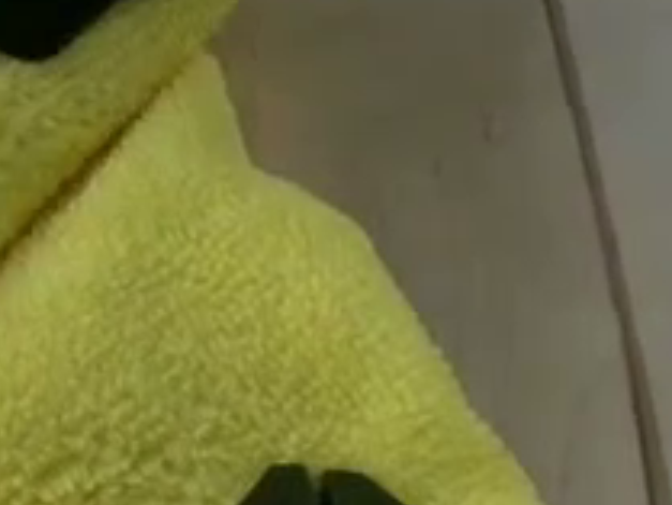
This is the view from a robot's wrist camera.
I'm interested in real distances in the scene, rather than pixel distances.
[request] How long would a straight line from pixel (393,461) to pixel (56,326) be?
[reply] 0.04 m.
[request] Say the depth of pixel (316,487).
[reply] 0.10 m.
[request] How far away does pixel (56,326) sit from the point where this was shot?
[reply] 0.11 m.
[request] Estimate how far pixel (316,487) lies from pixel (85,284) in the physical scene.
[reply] 0.03 m.
